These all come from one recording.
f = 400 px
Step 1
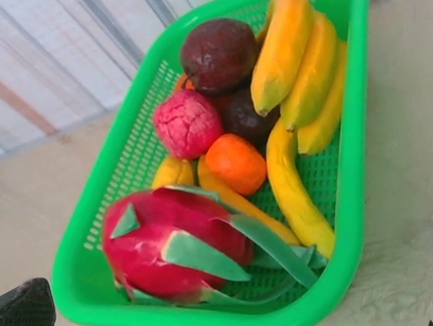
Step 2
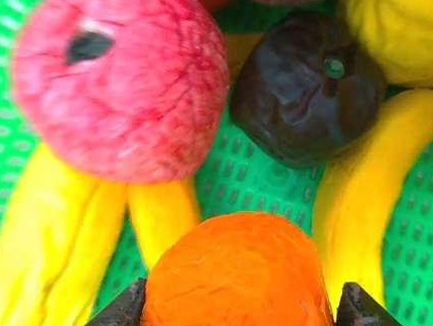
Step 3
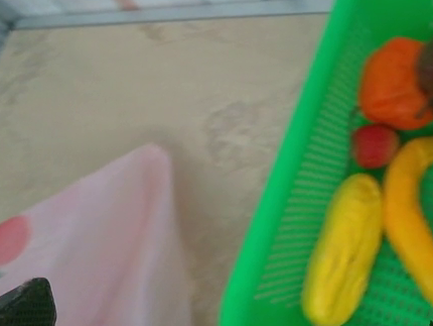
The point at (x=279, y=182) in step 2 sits 18.4 centimetres from the camera.
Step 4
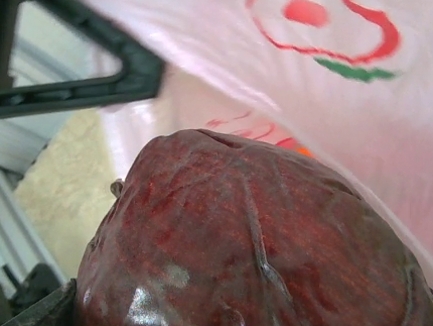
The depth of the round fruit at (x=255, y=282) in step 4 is 6.7 centimetres.
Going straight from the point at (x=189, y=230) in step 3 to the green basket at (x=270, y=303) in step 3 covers 14.7 centimetres.
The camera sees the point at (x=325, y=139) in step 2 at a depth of 13.6 centimetres.
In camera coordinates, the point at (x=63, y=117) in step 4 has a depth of 66.7 centimetres.
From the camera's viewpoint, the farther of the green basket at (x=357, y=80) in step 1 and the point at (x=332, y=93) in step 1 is the point at (x=332, y=93) in step 1.
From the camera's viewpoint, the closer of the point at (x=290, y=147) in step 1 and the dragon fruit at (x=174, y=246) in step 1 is the dragon fruit at (x=174, y=246) in step 1.
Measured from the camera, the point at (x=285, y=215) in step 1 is 32.9 centimetres away.
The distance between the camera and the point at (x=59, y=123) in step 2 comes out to 10.7 centimetres.
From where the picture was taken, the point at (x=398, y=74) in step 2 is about 15.0 centimetres away.
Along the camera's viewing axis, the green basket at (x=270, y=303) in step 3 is 28.5 centimetres out.
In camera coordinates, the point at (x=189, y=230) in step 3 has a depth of 41.3 centimetres.
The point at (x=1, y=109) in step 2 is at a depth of 15.0 centimetres.
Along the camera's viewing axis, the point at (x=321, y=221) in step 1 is 30.6 centimetres out.
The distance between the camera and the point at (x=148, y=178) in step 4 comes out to 8.8 centimetres.
